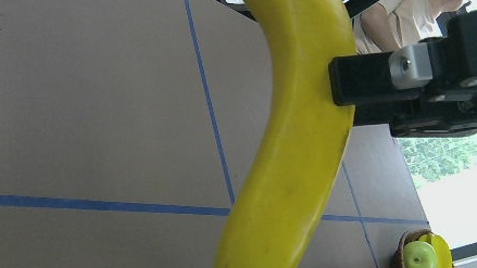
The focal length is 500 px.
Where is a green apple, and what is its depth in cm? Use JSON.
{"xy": [419, 253], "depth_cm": 99.9}
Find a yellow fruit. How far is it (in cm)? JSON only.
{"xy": [296, 5], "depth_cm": 23.7}
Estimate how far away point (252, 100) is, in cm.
85.2
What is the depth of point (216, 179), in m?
0.692
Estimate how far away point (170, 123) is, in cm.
66.3
